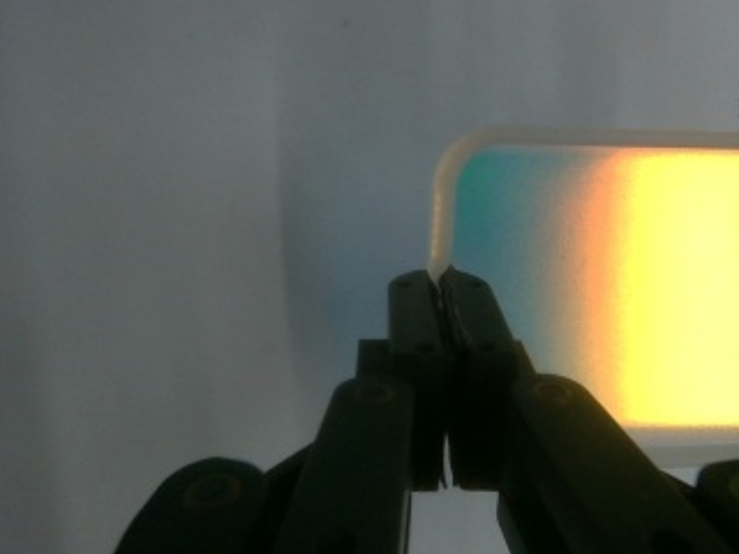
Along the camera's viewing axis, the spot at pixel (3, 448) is 12.4 cm out.
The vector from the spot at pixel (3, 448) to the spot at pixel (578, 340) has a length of 13.7 cm.
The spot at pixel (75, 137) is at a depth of 12.1 cm.
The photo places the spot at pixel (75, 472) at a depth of 13.1 cm.
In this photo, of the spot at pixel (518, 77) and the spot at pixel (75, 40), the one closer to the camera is the spot at pixel (75, 40).
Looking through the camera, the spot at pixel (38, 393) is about 12.5 cm away.
